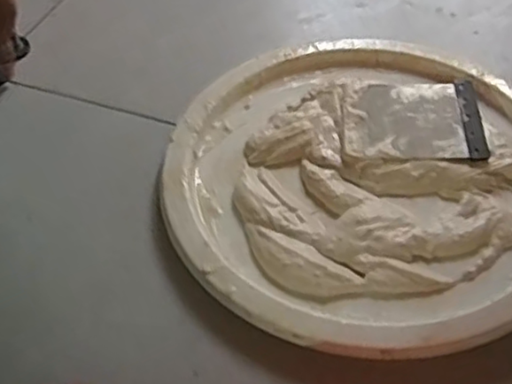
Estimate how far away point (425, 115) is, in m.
0.504
